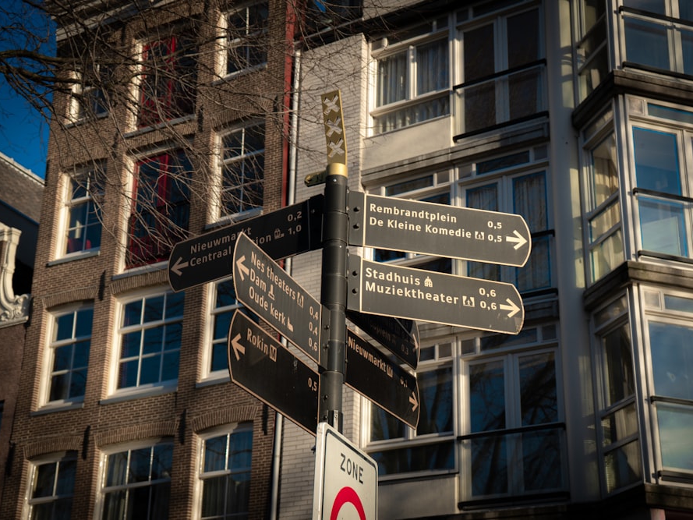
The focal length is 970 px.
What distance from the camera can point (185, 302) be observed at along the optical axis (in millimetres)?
18944

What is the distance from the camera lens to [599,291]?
14.1 m

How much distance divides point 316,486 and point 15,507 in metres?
15.5

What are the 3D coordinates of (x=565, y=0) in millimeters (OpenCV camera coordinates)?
(3824, -4532, 16961)

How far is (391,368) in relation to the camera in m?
6.98

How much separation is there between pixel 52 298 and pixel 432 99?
9024 millimetres

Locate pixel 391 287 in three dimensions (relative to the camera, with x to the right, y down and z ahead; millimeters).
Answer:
(304, 184, 6542)

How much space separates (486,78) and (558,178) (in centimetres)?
275

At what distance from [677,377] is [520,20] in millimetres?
7422

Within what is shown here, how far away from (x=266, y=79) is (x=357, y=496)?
11.5 metres

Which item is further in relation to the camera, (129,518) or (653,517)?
(129,518)

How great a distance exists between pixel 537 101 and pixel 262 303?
37.9 feet

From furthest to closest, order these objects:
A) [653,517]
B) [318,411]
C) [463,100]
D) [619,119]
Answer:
[463,100], [619,119], [653,517], [318,411]

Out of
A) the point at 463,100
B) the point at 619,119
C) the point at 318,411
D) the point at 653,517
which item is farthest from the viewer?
the point at 463,100

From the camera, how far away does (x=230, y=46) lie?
10.8 meters

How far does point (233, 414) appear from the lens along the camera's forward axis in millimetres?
17254

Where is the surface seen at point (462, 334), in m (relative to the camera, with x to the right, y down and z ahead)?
(1.85, 1.18, 15.52)

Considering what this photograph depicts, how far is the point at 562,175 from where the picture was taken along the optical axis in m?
15.4

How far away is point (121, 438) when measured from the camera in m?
18.4

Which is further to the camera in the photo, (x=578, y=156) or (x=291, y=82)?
(x=291, y=82)

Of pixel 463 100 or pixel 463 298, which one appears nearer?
pixel 463 298

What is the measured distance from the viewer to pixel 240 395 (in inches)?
681

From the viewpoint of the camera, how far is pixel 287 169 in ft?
61.7
